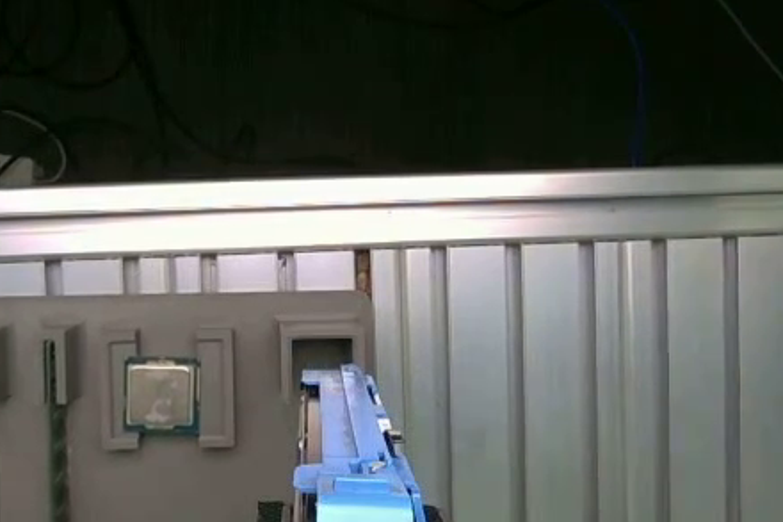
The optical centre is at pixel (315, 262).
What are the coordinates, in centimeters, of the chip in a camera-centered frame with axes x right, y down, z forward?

(-7.5, 6.8, 34.6)

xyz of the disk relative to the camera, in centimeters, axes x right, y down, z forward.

(0.9, 4.2, 16.8)

